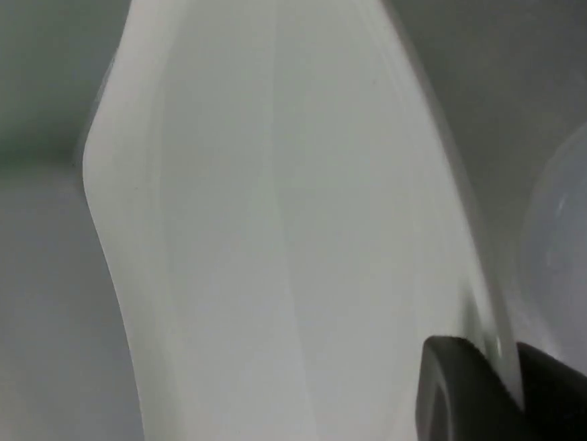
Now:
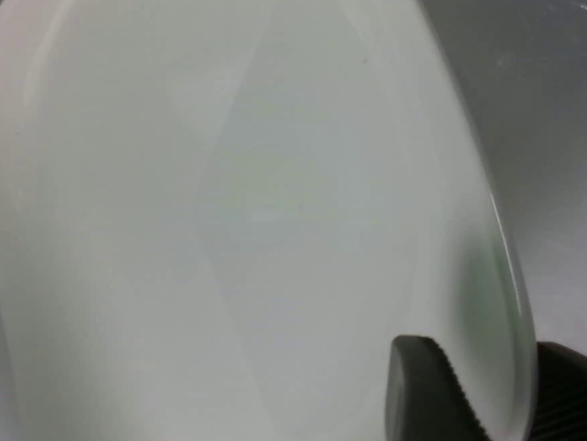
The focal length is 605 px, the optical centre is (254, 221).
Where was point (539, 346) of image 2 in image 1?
on the gripper
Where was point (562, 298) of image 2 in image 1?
[512, 213]
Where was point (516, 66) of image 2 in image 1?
[474, 52]
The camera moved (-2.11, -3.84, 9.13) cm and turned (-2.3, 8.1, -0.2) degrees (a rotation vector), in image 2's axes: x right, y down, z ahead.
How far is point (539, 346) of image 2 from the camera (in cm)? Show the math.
In image 1: it moves with the camera, so can't triangulate
Depth by eye ≈ 11.1 cm
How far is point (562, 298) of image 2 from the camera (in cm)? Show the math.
In image 1: (512, 213)
Lens distortion: small
Without the rotation = (512, 213) rotated by (2.3, -8.1, 0.2) degrees = (416, 190)
Shift in x = 416 − 562 = -146 px
Pixels from centre = 416 − 254 = 162 px
Depth = (focal length × move right − pixels from centre × move ahead) / shift = (605 × (-2.11) − 162 × 9.13) / (-146) = (-1276.55 − 1479.06) / (-146) = -2755.61 / (-146) = 18.9 cm
